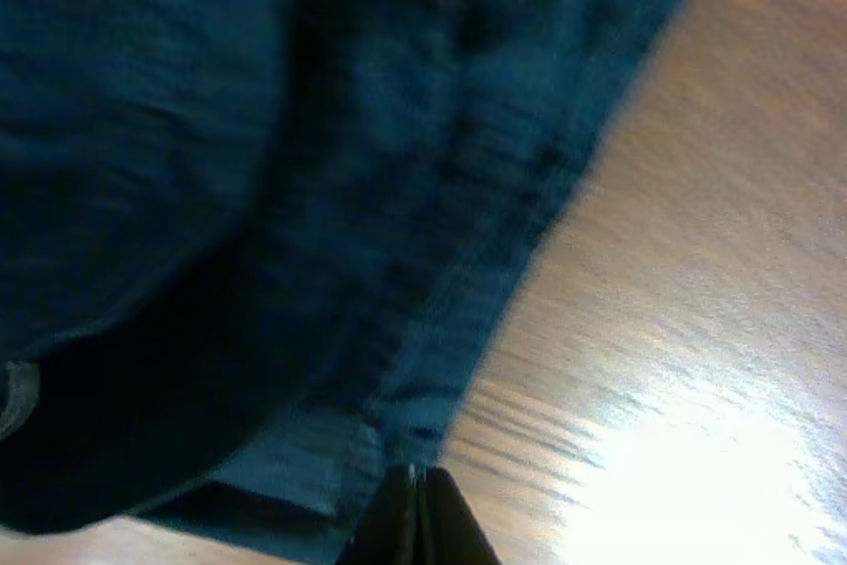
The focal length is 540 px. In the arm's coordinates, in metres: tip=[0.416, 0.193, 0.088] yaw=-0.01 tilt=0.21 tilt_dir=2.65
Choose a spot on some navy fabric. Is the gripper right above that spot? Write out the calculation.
Navy fabric: at (231, 191)
Spot straight below the gripper: (467, 312)
Gap right in the picture ≈ -0.079 m
Gap up in the picture ≈ 0.038 m
Picture right, in the arm's axes = (cos(yaw), sin(yaw)) = (cos(-0.01), sin(-0.01)) = (1.000, -0.010)
Picture up, in the arm's axes = (-sin(yaw), cos(yaw)) = (0.010, 1.000)
Move = gap right * picture right + gap up * picture up = -0.079 * (1.000, -0.010) + 0.038 * (0.010, 1.000) = (-0.079, 0.039) m
Target = tip + move = (0.416, 0.193) + (-0.079, 0.039) = (0.337, 0.232) m
Distance to move = sqrt((-0.079)^2 + 0.039^2) = 0.088 m
Lined up (within 0.02 m)? 0.088 >= 0.02, so no
